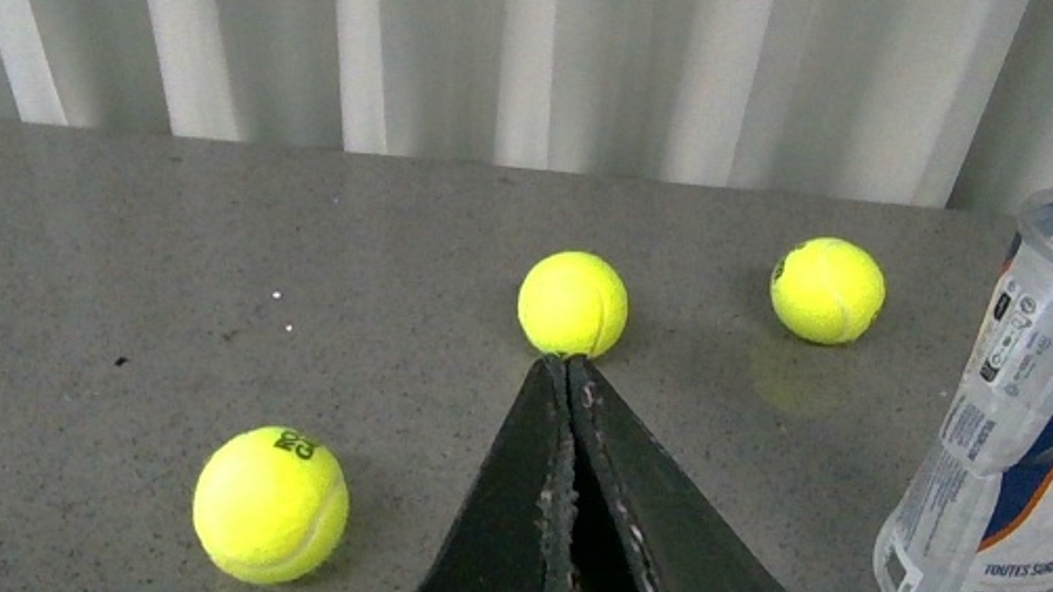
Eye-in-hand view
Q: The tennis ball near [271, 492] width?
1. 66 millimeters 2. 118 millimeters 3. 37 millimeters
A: 1. 66 millimeters
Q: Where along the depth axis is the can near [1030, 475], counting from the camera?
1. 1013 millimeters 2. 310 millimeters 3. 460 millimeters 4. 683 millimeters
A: 2. 310 millimeters
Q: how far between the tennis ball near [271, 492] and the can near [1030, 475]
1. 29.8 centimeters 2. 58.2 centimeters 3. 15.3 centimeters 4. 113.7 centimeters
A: 1. 29.8 centimeters
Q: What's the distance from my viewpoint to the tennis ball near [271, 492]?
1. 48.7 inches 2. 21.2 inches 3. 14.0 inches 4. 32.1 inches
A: 3. 14.0 inches
